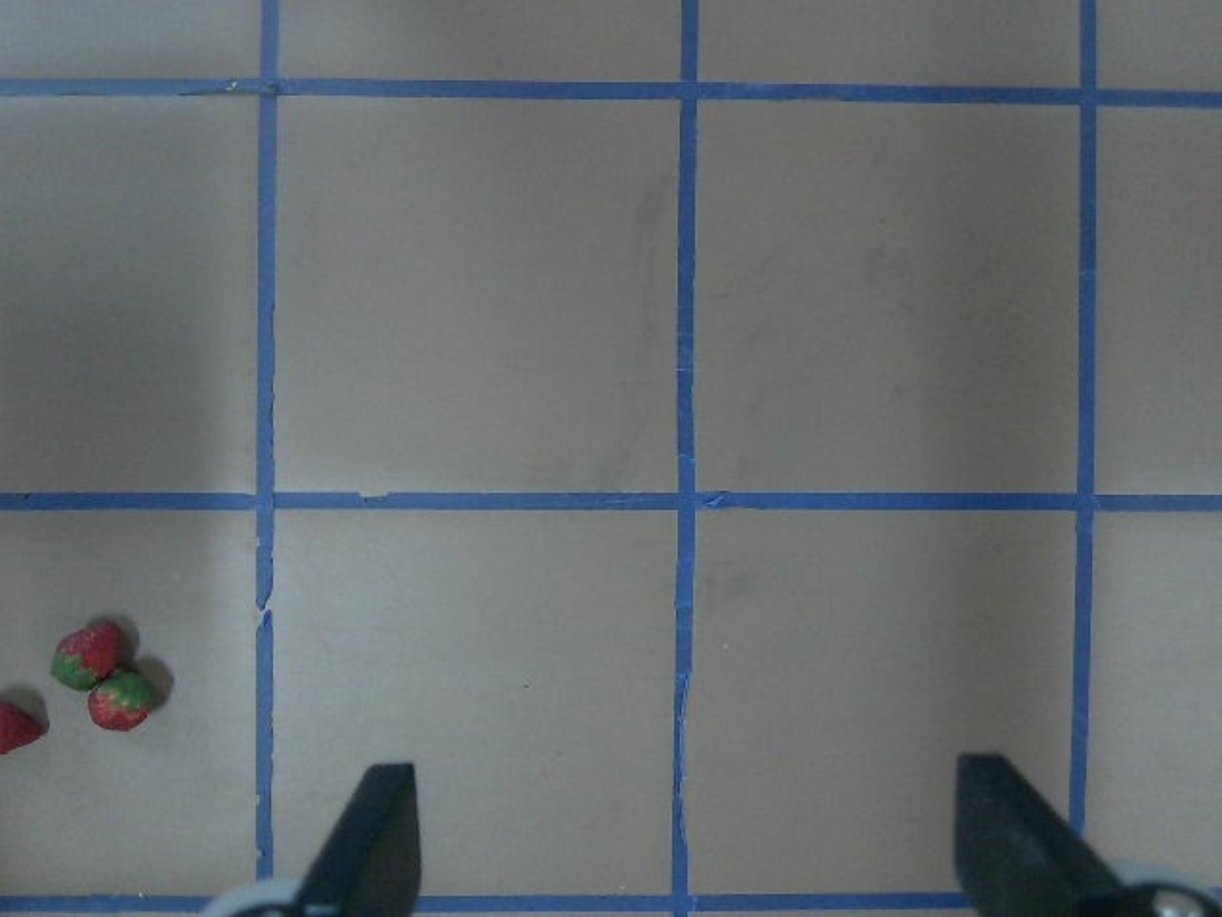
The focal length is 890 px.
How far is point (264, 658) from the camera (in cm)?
51.4
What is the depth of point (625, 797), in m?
0.522
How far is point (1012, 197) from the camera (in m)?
0.517
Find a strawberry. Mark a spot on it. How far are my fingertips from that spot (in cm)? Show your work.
Where the fingertips would meet: at (680, 780), depth ≈ 16.0 cm
Strawberry: at (86, 654), depth ≈ 48.5 cm
Forward = object depth - fingertip depth = 48.5 - 16.0 = 32.5 cm
Right of the fingertips ≈ -30.1 cm
Down from the fingertips ≈ 4.8 cm
Straight-line distance = √(forward² + right² + down²) = √(32.5² + (-30.1)² + 4.8²) = 44.6 cm
